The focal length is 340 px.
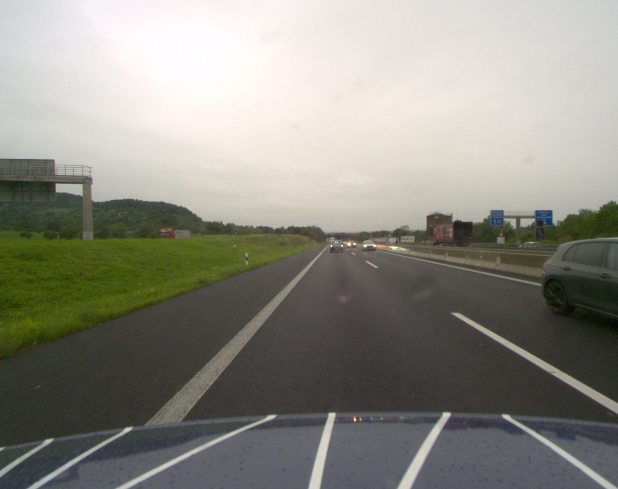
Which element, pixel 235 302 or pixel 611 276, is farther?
pixel 235 302

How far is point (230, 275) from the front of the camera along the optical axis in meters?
16.7

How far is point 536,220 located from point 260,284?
263ft

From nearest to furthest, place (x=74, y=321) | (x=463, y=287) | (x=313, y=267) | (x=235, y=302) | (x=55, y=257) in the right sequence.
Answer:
1. (x=74, y=321)
2. (x=235, y=302)
3. (x=463, y=287)
4. (x=55, y=257)
5. (x=313, y=267)

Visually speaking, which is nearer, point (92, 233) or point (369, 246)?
point (92, 233)

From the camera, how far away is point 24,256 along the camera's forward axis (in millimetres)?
14674

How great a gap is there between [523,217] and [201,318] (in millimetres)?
83920

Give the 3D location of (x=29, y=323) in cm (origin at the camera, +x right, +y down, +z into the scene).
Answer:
(-695, 198, 907)

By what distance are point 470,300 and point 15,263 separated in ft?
52.3

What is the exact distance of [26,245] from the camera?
18354 mm

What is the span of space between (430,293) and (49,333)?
29.0ft

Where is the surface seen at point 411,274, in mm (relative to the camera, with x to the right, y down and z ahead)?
(4726, 1384, 15062)

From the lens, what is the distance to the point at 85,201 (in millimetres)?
33128

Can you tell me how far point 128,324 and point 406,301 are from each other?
663 centimetres

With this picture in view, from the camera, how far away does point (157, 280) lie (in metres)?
16.6

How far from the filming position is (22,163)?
34.3m

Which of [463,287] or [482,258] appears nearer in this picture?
[463,287]

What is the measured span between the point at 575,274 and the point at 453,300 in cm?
351

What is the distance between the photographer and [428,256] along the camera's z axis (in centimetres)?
2552

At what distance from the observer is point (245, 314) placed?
26.5ft

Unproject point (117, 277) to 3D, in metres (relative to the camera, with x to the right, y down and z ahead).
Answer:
(-8.03, 1.42, 15.07)

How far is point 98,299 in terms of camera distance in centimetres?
1210

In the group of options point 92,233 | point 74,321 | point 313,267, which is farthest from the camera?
point 92,233
